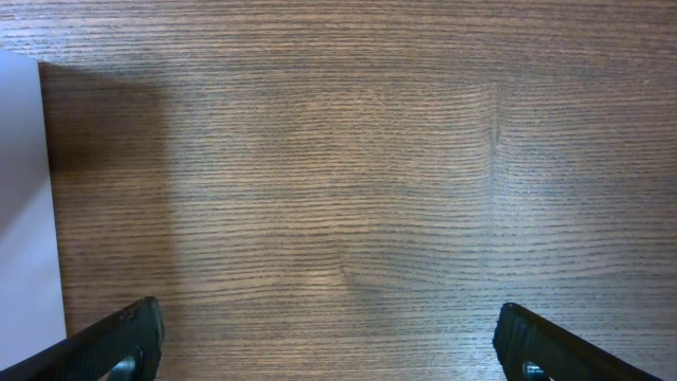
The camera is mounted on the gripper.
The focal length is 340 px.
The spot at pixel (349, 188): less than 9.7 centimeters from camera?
no

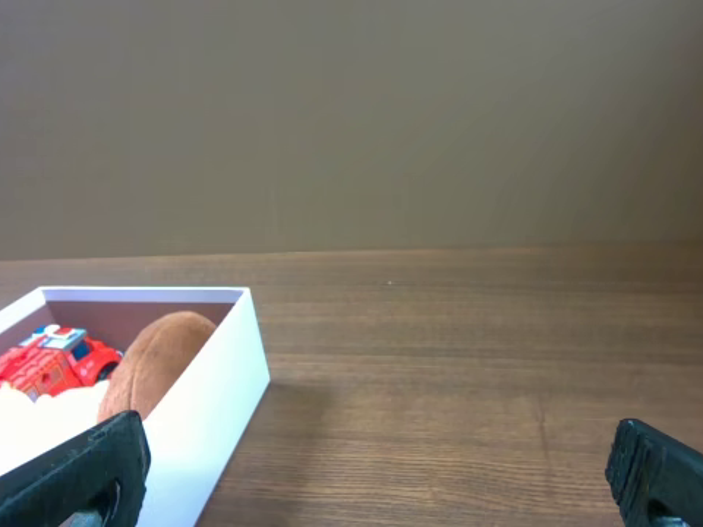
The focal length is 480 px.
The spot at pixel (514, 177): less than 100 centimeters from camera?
yes

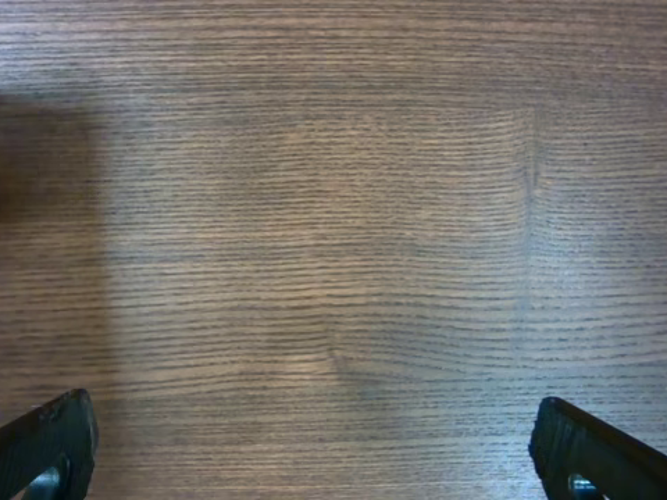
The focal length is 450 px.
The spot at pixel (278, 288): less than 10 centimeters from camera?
no

